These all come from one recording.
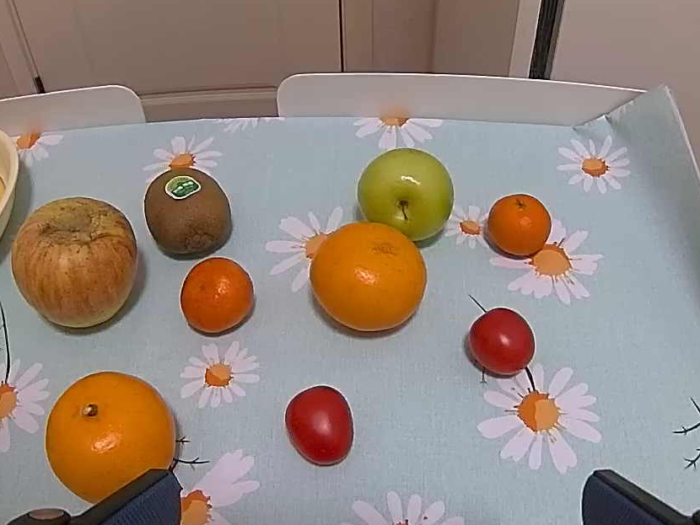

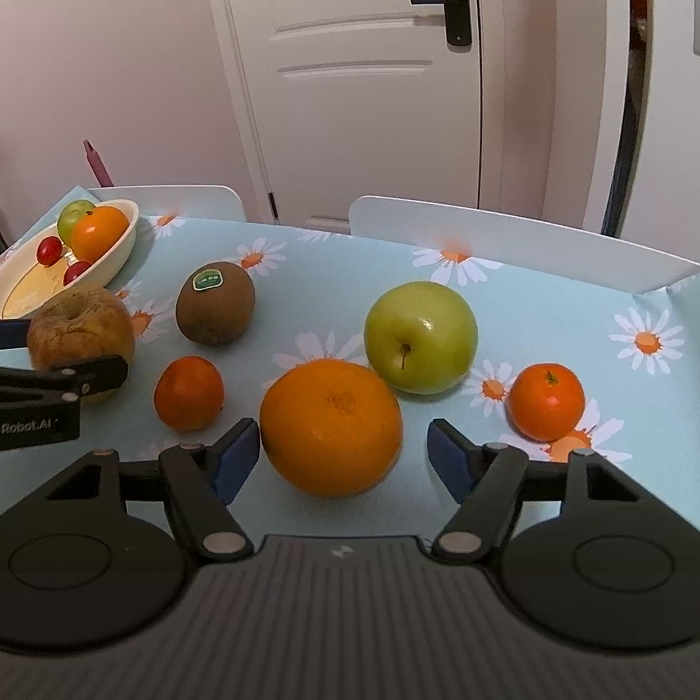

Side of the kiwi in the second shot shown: left.
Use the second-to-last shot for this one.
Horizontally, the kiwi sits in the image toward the left.
